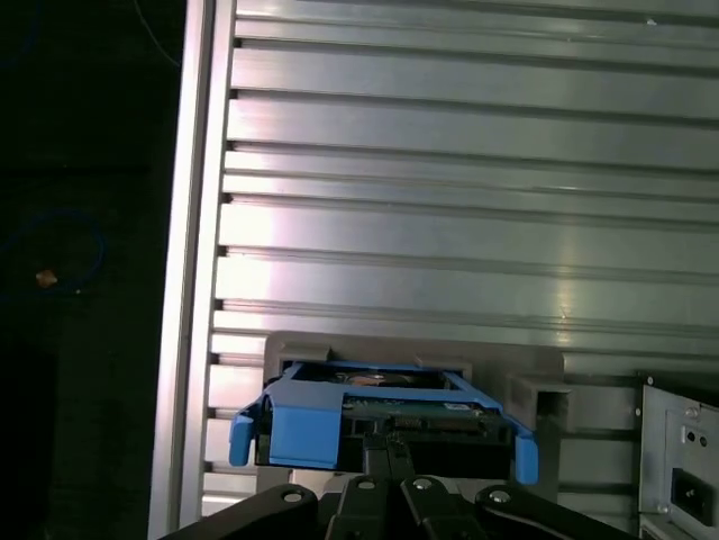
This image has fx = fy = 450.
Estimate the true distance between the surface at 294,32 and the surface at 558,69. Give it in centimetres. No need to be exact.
About 20 centimetres

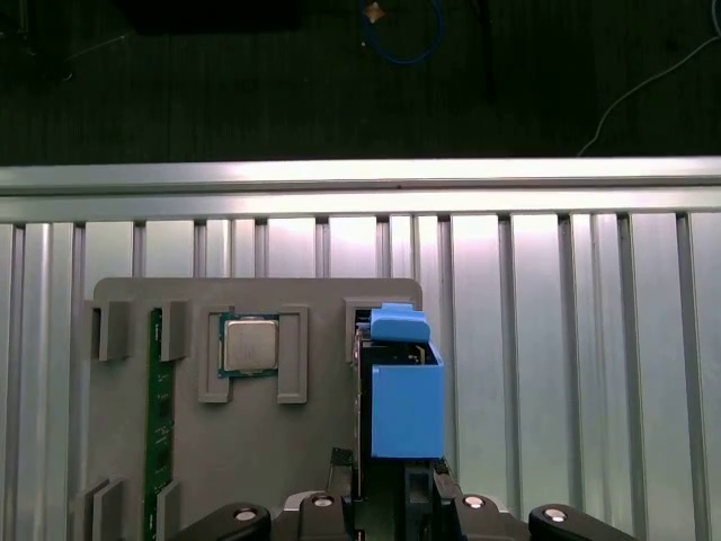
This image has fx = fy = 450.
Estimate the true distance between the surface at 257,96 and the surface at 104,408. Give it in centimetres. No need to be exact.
About 100 centimetres

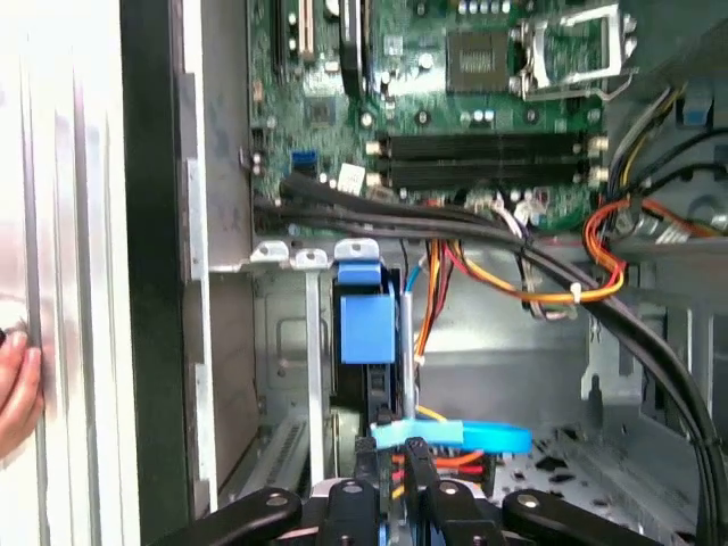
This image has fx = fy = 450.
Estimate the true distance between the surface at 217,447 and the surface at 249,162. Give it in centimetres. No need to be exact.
About 19 centimetres

